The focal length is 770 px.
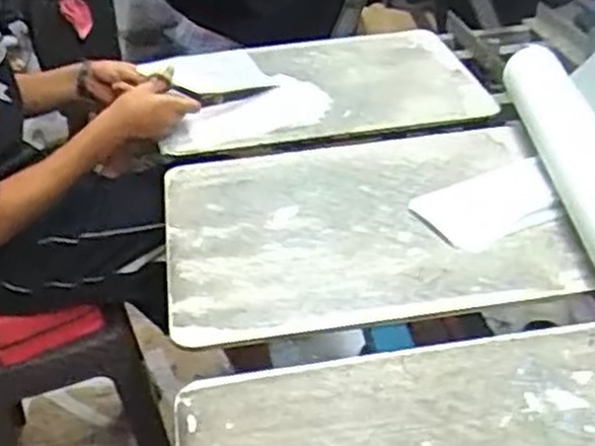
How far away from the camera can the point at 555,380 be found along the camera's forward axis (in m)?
0.759

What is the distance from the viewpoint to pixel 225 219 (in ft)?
3.403

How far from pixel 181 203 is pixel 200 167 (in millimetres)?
88

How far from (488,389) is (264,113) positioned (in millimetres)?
711

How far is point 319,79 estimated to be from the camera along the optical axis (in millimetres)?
1417

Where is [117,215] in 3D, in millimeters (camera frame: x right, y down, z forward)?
(-297, -13, 1264)

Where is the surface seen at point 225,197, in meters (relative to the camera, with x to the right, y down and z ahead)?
(-0.101, -0.036, 1.078)

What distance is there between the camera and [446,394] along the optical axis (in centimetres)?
74.8

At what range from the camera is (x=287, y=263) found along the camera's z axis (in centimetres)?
95.4

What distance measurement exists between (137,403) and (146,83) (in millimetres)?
611

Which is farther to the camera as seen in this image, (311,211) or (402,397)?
(311,211)

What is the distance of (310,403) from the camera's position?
75.1cm

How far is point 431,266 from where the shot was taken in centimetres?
91.8

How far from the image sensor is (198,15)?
78.83 inches

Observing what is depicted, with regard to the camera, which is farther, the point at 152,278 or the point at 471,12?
the point at 471,12

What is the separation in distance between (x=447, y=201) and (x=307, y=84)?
17.80 inches

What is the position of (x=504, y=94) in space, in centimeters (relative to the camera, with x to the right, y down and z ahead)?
(34.3, -21.3, 128.7)

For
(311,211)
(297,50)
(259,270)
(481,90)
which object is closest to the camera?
(259,270)

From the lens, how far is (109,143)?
1.235 meters

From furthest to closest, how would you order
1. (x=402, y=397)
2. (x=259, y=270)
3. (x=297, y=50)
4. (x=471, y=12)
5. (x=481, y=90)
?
(x=471, y=12), (x=297, y=50), (x=481, y=90), (x=259, y=270), (x=402, y=397)

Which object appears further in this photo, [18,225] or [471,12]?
[471,12]

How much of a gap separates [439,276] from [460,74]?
2.050 feet

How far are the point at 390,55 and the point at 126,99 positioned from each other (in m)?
0.529
